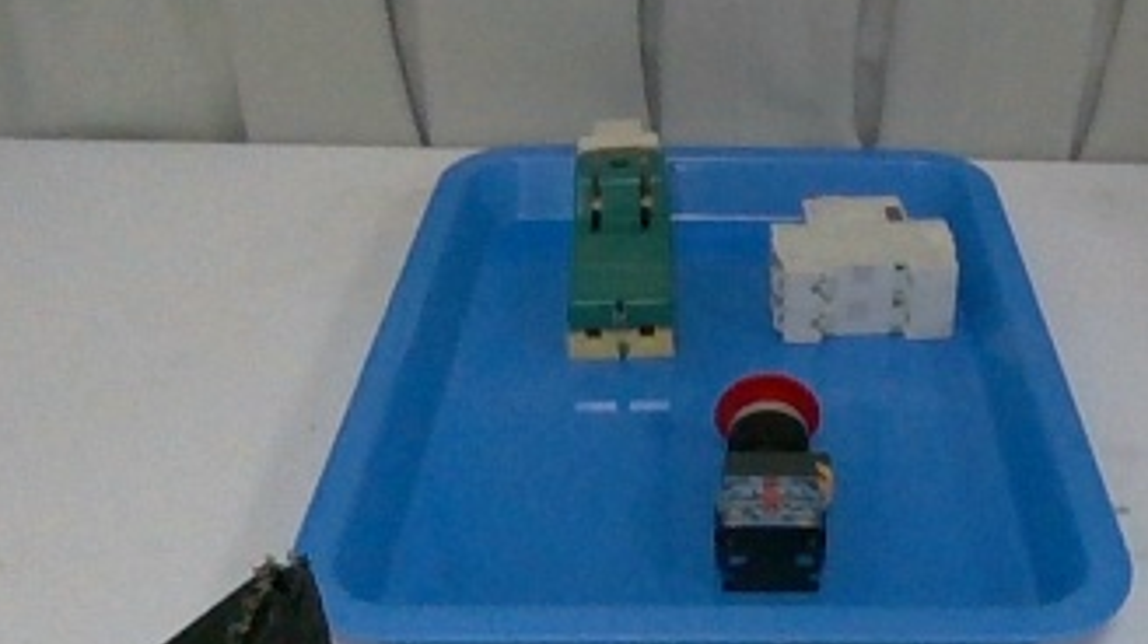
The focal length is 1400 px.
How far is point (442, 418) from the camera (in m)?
0.555
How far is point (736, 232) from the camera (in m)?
0.689
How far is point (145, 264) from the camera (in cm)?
66.3
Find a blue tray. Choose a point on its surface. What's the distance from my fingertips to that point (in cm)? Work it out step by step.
Where the fingertips would meet: pixel (863, 581), depth ≈ 10.2 cm
Blue tray: pixel (512, 495), depth ≈ 51.7 cm
Ahead = object depth − fingertip depth = 51.7 − 10.2 = 41.5 cm
Right of the fingertips ≈ -9.3 cm
Down from the fingertips ≈ 5.6 cm
Straight-line distance = √(ahead² + right² + down²) = √(41.5² + (-9.3)² + 5.6²) = 42.9 cm
